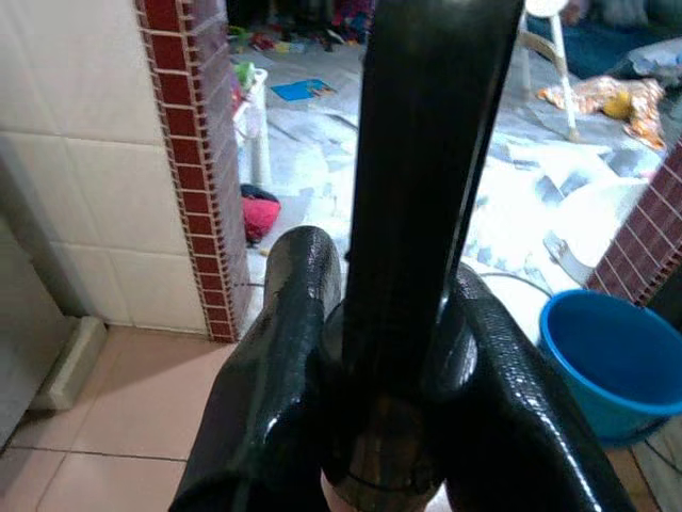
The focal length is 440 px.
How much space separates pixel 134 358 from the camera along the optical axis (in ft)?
3.157

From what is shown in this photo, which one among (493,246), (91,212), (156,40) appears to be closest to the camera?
(156,40)

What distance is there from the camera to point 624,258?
0.974 m

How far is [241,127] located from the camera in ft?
3.383

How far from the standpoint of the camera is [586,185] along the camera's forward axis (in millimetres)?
1651

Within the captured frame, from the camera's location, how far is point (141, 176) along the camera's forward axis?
74.6 centimetres

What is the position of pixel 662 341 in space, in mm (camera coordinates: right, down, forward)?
(624, 173, 837)

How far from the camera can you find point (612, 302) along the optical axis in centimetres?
87.5

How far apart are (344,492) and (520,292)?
4.046 feet

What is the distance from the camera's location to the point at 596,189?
1.347 metres

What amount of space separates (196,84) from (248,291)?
1.879 feet

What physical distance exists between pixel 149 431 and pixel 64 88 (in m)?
0.632

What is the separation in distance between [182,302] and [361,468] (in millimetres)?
945

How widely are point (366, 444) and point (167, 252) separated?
862 millimetres

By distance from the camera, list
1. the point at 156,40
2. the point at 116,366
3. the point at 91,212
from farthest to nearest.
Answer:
the point at 116,366 → the point at 91,212 → the point at 156,40

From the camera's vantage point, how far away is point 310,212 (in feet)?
4.646

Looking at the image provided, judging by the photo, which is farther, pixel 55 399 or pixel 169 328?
pixel 169 328

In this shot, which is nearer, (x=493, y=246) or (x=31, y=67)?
(x=31, y=67)

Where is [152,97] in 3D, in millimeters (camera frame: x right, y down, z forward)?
(-280, -231, 647)

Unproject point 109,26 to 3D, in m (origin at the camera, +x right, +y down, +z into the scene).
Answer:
(-0.313, -0.306, 0.588)

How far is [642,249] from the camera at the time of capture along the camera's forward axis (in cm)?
92.5

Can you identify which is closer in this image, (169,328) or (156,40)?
(156,40)

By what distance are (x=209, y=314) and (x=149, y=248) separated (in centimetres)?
19.7
